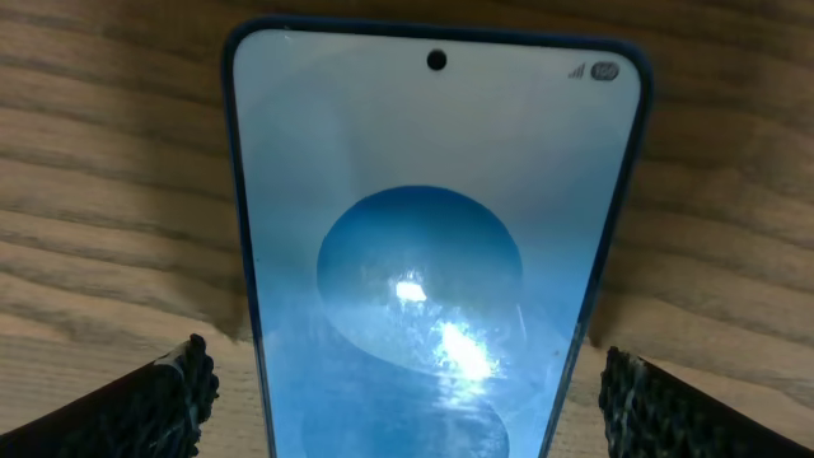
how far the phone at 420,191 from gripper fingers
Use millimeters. 44 millimeters
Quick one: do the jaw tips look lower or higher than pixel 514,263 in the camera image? lower
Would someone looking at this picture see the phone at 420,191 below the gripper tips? no
